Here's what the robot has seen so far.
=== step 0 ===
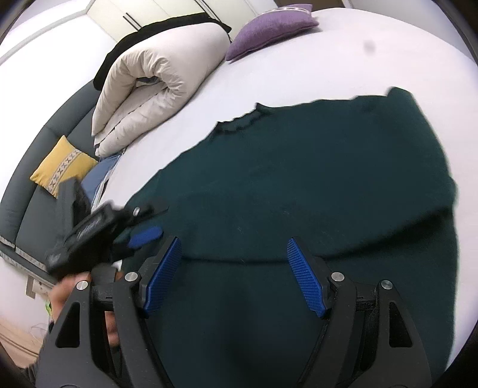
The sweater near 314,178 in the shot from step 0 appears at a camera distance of 0.221 m.
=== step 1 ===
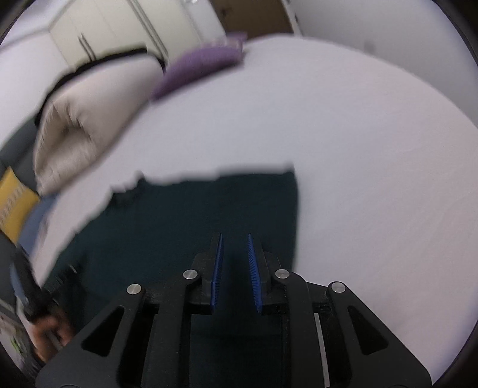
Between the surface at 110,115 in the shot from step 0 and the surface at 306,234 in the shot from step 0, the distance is 1.202 m.
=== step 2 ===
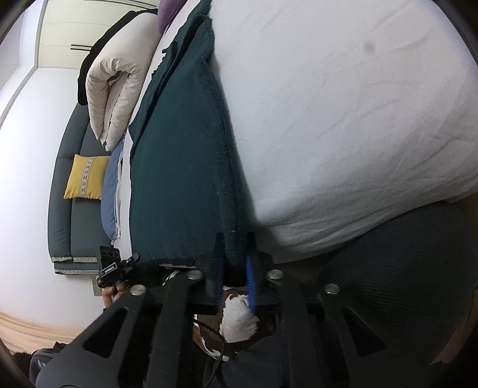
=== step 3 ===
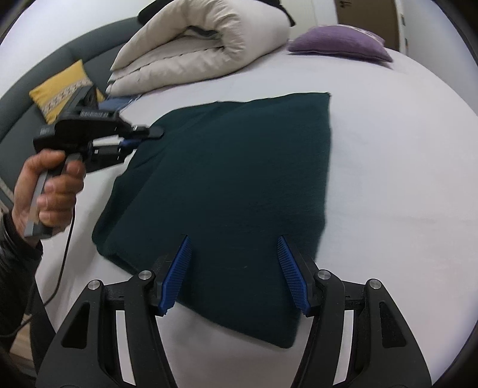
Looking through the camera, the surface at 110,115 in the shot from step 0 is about 0.876 m away.
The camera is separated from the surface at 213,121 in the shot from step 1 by 0.421 m.
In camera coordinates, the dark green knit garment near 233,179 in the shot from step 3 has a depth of 0.172 m.
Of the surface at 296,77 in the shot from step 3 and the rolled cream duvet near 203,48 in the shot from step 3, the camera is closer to the surface at 296,77 in the shot from step 3.
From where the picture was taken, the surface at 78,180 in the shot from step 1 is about 0.704 m away.
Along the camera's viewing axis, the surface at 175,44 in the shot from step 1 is 1.657 m out.
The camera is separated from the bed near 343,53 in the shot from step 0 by 0.342 m.
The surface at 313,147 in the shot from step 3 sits 0.177 m from the camera.
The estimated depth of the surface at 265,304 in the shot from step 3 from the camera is 0.110 m.
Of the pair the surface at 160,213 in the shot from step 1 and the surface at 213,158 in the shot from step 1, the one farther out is the surface at 213,158 in the shot from step 1.
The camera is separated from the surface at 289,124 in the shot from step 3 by 0.195 m.
